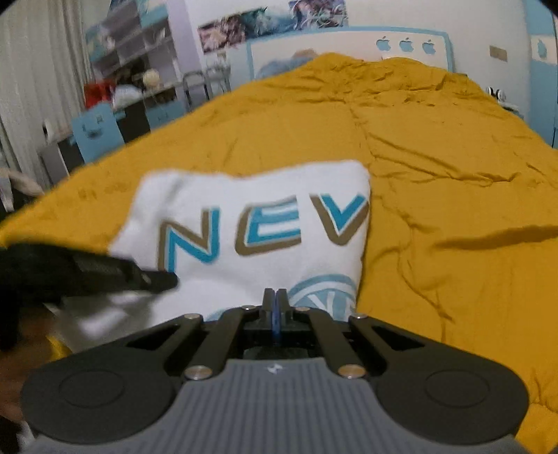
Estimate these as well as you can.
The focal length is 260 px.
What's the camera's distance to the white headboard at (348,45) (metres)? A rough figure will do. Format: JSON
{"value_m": 1.34}

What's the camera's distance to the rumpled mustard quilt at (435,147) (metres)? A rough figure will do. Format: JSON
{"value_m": 0.39}

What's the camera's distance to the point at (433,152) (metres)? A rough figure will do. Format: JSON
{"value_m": 0.37}

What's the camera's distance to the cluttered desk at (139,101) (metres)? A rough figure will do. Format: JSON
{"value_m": 1.75}

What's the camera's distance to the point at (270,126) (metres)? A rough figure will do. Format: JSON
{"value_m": 0.64}

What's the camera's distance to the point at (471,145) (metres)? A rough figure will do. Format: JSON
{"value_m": 0.38}

